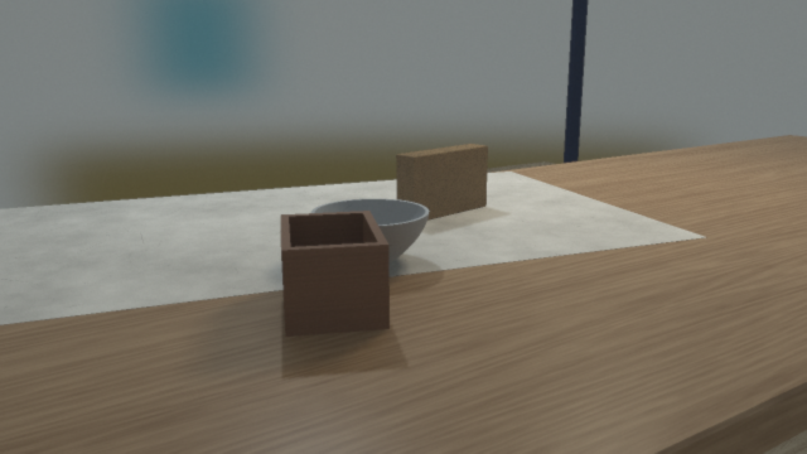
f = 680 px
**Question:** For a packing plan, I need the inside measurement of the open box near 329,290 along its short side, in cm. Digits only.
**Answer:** 5

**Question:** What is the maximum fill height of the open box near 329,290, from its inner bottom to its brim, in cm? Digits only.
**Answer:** 5

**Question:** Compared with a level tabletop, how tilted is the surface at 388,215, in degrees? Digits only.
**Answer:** 63

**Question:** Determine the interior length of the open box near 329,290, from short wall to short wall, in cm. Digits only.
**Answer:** 8

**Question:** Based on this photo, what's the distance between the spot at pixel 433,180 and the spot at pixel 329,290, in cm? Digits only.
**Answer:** 28

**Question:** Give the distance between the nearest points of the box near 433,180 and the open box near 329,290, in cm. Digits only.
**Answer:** 17

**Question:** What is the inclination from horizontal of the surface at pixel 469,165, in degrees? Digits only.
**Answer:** 90

